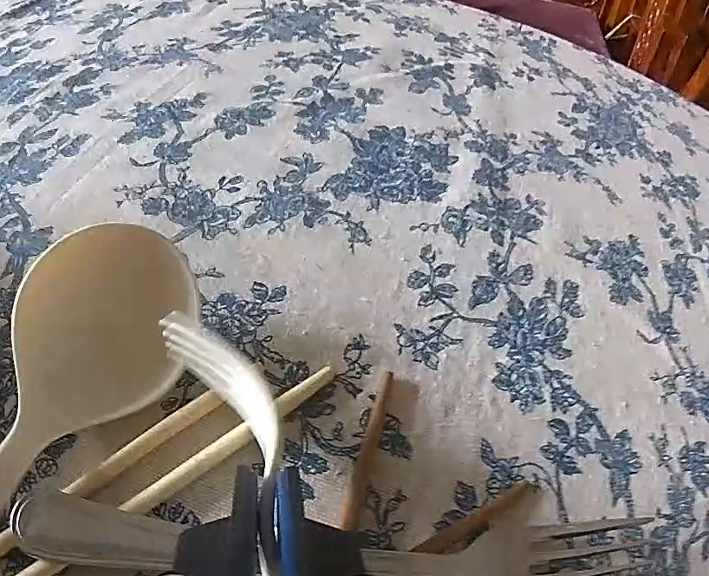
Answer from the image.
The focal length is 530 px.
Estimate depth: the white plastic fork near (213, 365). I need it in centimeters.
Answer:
~14.3 cm
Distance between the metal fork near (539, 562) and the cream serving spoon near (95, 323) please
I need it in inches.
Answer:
~5.8 in
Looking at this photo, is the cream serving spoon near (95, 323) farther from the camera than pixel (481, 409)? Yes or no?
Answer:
no
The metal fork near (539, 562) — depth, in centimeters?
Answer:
~13.5 cm
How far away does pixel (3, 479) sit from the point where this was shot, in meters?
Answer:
~0.111 m
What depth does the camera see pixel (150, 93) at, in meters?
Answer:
~0.259 m
